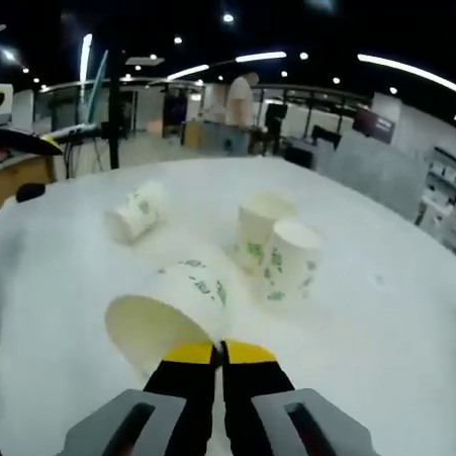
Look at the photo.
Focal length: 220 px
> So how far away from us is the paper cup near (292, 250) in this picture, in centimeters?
17.7
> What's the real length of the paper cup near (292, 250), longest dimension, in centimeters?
8.2
